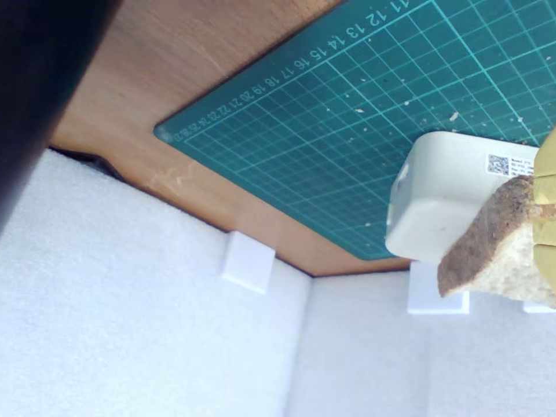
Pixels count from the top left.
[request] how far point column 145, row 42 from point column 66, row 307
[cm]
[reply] 27.6
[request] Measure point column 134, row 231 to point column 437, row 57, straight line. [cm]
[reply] 37.0
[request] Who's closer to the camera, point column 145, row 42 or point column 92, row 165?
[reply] point column 145, row 42
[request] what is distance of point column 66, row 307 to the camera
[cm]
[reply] 43.4
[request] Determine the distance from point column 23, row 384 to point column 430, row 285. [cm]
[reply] 42.8
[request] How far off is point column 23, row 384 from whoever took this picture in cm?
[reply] 39.9
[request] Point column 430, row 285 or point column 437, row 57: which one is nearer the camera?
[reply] point column 437, row 57
